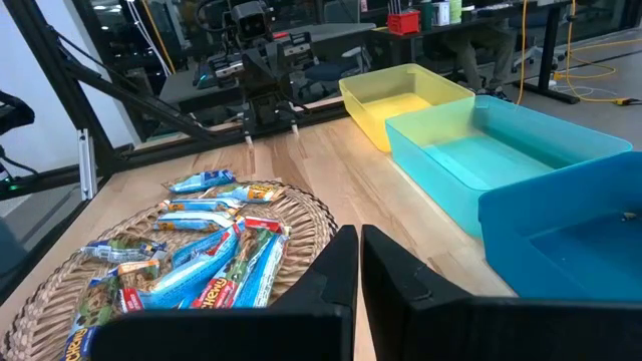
Q: From this vantage point, how far off is the surface at 24,300 in cm?
A: 39.2
Q: What's the distance to the blue-white bar located at 201,269 from the camera position in cm?
A: 31.8
